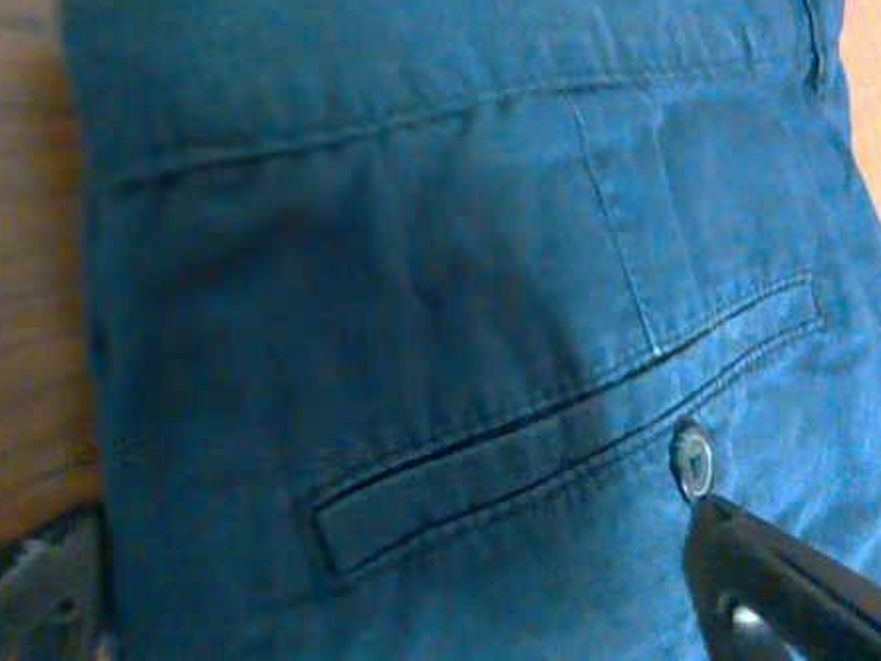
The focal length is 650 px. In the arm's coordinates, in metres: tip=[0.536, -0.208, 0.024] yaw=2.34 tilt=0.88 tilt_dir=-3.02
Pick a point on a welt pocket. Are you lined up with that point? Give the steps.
Welt pocket: at (405, 507)
Where the gripper would land if lowered vertically: (377, 551)
Offset right in the image ≈ 0.005 m
Offset up in the image ≈ 0.006 m
Image right, in the arm's axes = (cos(yaw), sin(yaw)) = (cos(2.34), sin(2.34)) = (-0.696, 0.718)
Image up, in the arm's axes = (-sin(yaw), cos(yaw)) = (-0.718, -0.696)
Move = offset right · image right + offset up · image up = 0.005 · (-0.696, 0.718) + 0.006 · (-0.718, -0.696) = (-0.008, -0.001) m
New position = tip + move = (0.536, -0.208) + (-0.008, -0.001) = (0.528, -0.209) m
Distance to move = √((-0.008)² + (-0.001)²) = 0.008 m
Lined up (within 0.02 m)? 0.008 < 0.02, so yes
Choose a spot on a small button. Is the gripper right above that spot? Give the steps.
Small button: at (691, 447)
Where the gripper would land if lowered vertically: (377, 551)
Offset right in the image ≈ 0.061 m
Offset up in the image ≈ 0.017 m
Image right, in the arm's axes = (cos(yaw), sin(yaw)) = (cos(2.34), sin(2.34)) = (-0.696, 0.718)
Image up, in the arm's axes = (-sin(yaw), cos(yaw)) = (-0.718, -0.696)
Move = offset right · image right + offset up · image up = 0.061 · (-0.696, 0.718) + 0.017 · (-0.718, -0.696) = (-0.055, 0.032) m
New position = tip + move = (0.536, -0.208) + (-0.055, 0.032) = (0.481, -0.176) m
Distance to move = √((-0.055)² + 0.032²) = 0.064 m
Lined up (within 0.02 m)? 0.064 ≥ 0.02, so no
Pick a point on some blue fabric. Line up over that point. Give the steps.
Blue fabric: at (489, 241)
Where the gripper would land if lowered vertically: (377, 551)
Offset right in the image ≈ 0.018 m
Offset up in the image ≈ 0.051 m
Image right, in the arm's axes = (cos(yaw), sin(yaw)) = (cos(2.34), sin(2.34)) = (-0.696, 0.718)
Image up, in the arm's axes = (-sin(yaw), cos(yaw)) = (-0.718, -0.696)
Move = offset right · image right + offset up · image up = 0.018 · (-0.696, 0.718) + 0.051 · (-0.718, -0.696) = (-0.049, -0.023) m
New position = tip + move = (0.536, -0.208) + (-0.049, -0.023) = (0.487, -0.231) m
Distance to move = √((-0.049)² + (-0.023)²) = 0.054 m
Already lined up (within 0.02 m)? 0.054 ≥ 0.02, so no
